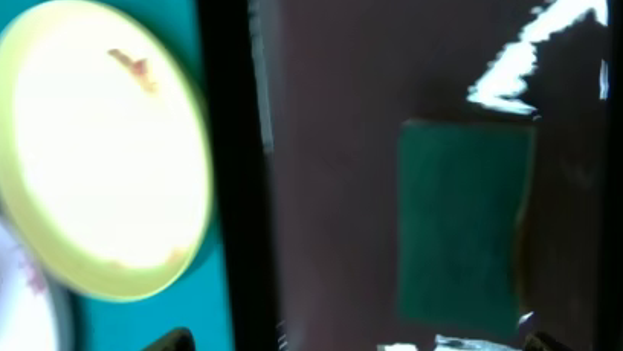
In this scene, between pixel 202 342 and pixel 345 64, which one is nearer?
pixel 345 64

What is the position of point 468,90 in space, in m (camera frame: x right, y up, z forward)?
(0.072, 0.039, 0.221)

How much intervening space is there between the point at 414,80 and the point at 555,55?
63 mm

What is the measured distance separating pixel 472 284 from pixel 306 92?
0.413 ft

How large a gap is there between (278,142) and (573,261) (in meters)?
0.159

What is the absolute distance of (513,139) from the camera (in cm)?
19.1

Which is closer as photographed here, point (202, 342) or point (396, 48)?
point (396, 48)

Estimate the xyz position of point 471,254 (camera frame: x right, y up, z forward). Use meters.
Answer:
(0.069, -0.034, 0.210)

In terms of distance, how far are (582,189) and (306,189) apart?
5.43 inches

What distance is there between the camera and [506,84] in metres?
0.213

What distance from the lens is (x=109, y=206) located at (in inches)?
13.45

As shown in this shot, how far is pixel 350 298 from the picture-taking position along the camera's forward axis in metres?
0.275

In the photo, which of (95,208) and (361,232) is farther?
(95,208)

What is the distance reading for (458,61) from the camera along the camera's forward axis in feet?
0.724

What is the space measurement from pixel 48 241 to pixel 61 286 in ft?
0.119

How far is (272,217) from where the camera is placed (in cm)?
28.6

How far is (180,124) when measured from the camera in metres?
0.298

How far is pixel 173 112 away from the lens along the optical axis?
0.982ft

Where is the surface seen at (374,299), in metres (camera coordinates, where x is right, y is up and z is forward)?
(0.035, -0.068, 0.268)

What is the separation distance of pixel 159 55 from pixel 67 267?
0.170m

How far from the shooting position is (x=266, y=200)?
28.3 centimetres

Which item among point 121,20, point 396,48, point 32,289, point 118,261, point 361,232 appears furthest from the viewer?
point 32,289

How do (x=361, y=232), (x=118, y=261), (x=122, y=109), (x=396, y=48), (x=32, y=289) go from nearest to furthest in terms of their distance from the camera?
(x=396, y=48)
(x=361, y=232)
(x=122, y=109)
(x=118, y=261)
(x=32, y=289)
